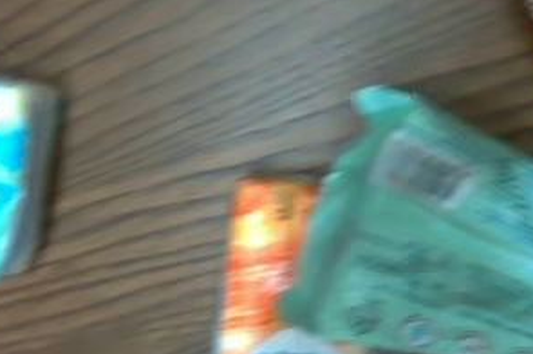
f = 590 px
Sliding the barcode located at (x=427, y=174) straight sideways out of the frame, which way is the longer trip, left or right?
Left
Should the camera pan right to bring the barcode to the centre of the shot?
Yes
